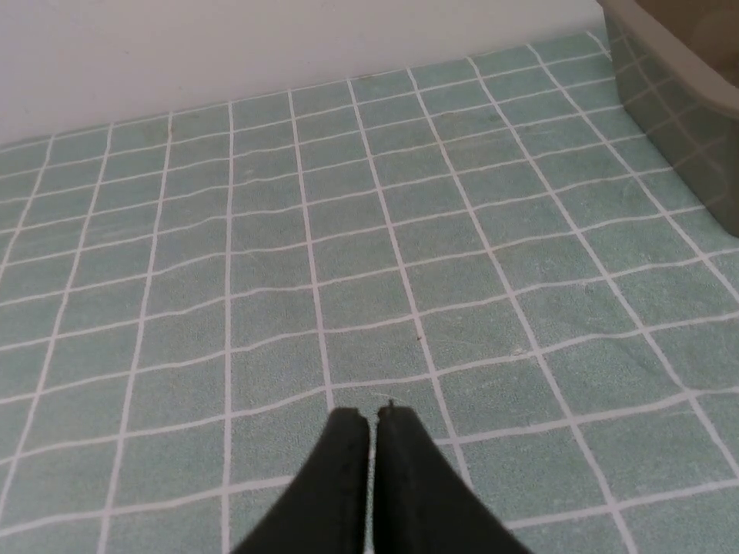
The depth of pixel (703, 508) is 242 millimetres.
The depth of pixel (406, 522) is 81 millimetres.
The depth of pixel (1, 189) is 491 millimetres.
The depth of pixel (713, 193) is 343 millimetres.
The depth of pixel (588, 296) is 329 millimetres.
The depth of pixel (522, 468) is 264 millimetres.
